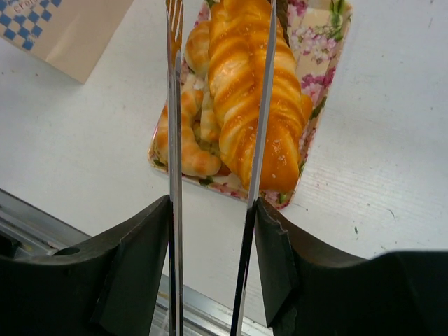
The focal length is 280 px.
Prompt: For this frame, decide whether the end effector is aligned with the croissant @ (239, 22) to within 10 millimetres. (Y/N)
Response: N

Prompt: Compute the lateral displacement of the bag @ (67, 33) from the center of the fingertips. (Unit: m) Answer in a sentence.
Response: The lateral shift required before the jaws line up with the bag @ (67, 33) is 0.223 metres left.

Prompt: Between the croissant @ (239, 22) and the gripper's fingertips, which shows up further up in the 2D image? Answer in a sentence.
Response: The croissant @ (239, 22) is further up in the 2D image.

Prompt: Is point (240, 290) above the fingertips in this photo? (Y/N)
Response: N.

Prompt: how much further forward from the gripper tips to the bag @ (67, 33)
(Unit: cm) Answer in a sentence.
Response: In the gripper's forward direction, the gap from the tips to the bag @ (67, 33) measures 32.2 centimetres.

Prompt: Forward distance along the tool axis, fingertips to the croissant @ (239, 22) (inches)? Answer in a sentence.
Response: The forward distance from the fingertips along the gripper's axis to the croissant @ (239, 22) is 9.0 inches.

